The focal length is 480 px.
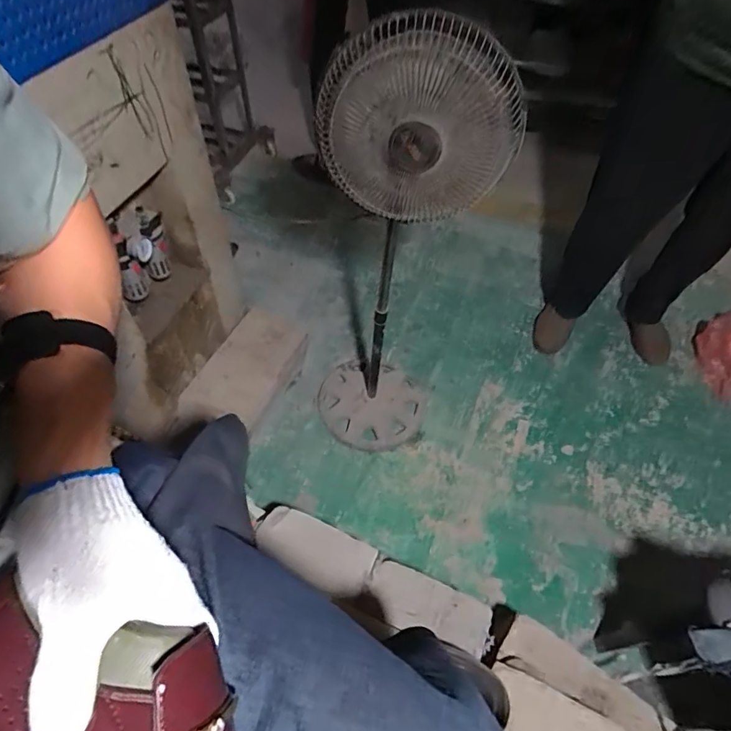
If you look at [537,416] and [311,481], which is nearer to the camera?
[311,481]

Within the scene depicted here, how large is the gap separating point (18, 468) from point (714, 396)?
1.668m

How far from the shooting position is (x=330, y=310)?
1.532 meters

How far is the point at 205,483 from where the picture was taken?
44.4 cm

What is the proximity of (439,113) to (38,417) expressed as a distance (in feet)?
1.712

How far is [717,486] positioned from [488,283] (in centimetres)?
86.2

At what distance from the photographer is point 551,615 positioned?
3.543ft

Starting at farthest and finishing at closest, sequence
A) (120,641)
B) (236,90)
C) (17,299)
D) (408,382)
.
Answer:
(236,90) → (408,382) → (17,299) → (120,641)

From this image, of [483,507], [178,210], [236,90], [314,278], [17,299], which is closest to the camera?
[17,299]

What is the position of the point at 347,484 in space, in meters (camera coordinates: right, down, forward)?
(-0.046, 0.303, 1.226)

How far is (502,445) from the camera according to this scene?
1.318m

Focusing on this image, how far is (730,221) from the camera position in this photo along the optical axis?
1265 mm

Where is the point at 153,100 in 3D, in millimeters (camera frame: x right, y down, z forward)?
(-377, -471, 852)

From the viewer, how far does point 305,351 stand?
144.2cm

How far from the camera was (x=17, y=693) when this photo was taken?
245mm

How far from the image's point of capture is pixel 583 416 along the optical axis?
137.1 centimetres

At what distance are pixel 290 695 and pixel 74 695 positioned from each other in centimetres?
12.5

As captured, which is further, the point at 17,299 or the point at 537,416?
the point at 537,416

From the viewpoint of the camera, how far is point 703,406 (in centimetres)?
138.7

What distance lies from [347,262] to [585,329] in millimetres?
814

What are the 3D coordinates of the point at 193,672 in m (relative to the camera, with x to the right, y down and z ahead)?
(-0.097, 0.174, 0.274)

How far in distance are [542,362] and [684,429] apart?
421 millimetres

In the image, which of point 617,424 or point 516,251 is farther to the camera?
point 516,251
